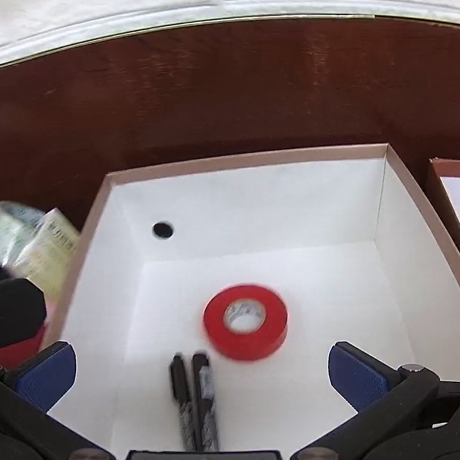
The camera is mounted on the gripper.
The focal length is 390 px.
The estimated depth of the dark brown board from the camera is 0.359 meters.
The breadth of the red tape roll is about 0.074 meters.
The box located at (337, 229) is at a depth of 0.394 meters.
The red tape roll is at a depth of 0.346 meters.
